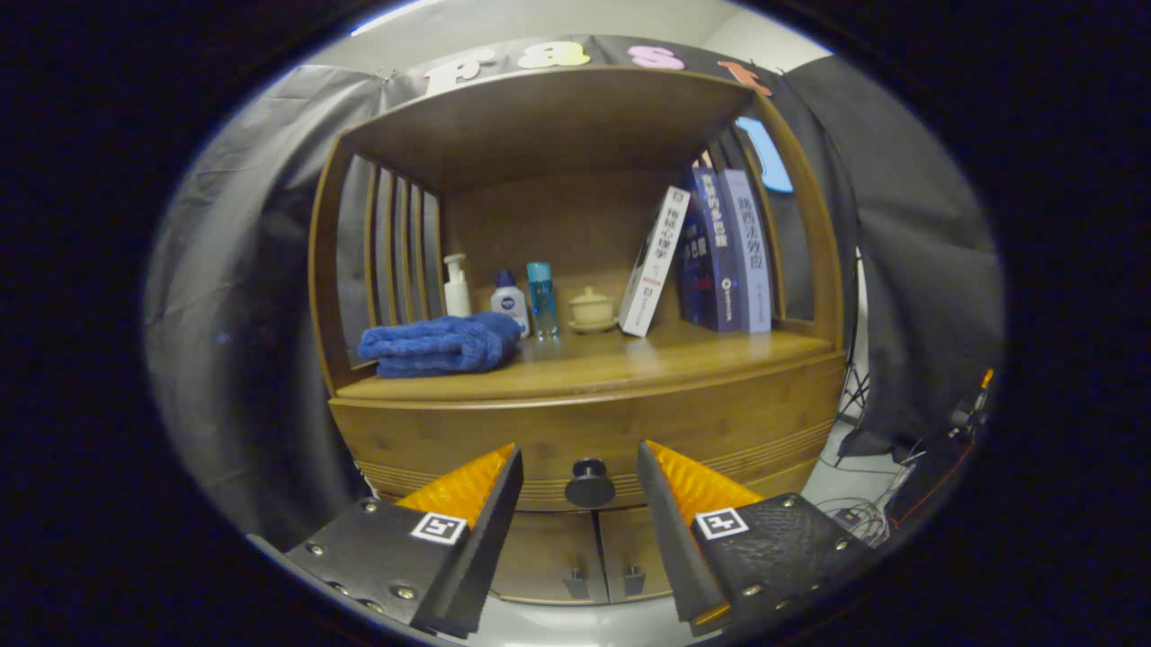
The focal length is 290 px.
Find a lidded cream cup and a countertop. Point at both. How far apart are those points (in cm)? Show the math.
Lidded cream cup: at (593, 308), depth ~ 45.7 cm
Countertop: at (629, 359), depth ~ 28.5 cm
Difference in the image plane ~ 8.1 cm
Depth difference = 45.7 - 28.5 = 17.2 cm
Total distance = sqrt(difference in the image plane**2 + depth difference**2) = sqrt(8.1**2 + 17.2**2) = 19.0 cm
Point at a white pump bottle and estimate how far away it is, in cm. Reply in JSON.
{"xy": [457, 286], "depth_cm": 48.5}
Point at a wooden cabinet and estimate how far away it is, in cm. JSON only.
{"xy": [432, 440], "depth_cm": 22.0}
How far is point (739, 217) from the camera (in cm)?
30.6
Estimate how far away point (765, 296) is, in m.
0.319
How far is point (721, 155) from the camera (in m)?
0.342
